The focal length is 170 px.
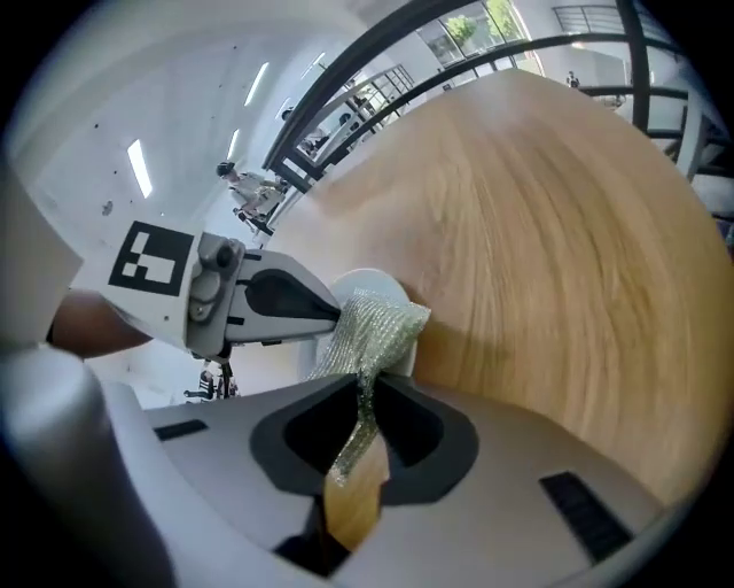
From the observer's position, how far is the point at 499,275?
9.5 cm

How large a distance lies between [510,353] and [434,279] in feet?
0.24

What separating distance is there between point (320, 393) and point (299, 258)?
333 millimetres

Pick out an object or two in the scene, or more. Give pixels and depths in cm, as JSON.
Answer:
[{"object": "cloth", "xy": [373, 327], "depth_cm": 12.0}, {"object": "plate", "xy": [369, 281], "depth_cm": 16.0}]

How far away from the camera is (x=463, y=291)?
109 millimetres

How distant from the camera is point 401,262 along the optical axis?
0.16 meters

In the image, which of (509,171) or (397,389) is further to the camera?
(509,171)

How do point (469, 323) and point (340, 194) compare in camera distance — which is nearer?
point (469, 323)

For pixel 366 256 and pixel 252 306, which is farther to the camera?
pixel 366 256

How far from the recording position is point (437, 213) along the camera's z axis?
151 mm

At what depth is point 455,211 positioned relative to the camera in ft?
0.45

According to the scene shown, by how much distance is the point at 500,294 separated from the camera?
0.299 ft

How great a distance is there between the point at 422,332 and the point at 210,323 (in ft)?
0.53

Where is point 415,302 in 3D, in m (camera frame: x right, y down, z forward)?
(0.038, 0.009, 0.133)

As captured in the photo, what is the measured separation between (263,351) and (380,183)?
15.57 inches

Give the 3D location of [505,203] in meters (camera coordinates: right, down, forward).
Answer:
(0.108, -0.069, 0.106)

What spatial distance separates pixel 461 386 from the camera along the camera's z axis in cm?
8.7

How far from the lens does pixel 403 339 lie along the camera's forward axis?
11.2cm
